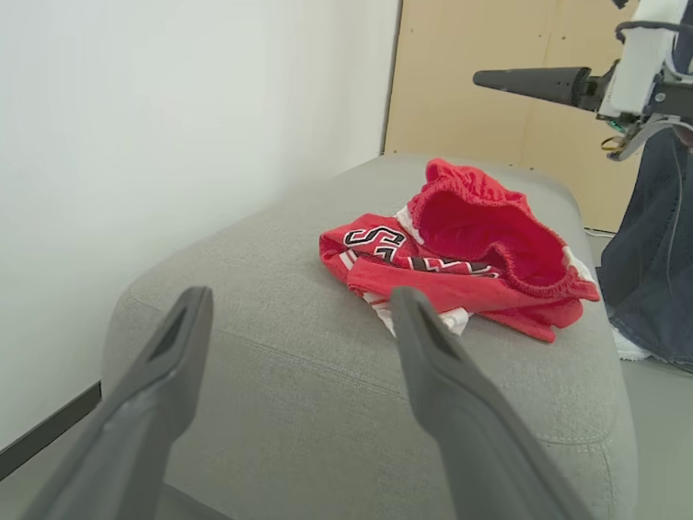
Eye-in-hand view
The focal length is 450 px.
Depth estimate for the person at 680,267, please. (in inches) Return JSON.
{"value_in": 37}

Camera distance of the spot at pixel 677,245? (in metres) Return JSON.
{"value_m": 0.94}

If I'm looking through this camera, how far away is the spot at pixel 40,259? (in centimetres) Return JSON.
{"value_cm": 60}

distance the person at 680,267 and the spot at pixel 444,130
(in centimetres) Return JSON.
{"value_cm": 108}

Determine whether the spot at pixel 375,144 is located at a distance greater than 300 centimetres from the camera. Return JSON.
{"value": false}

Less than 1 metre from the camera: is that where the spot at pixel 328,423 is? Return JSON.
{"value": true}

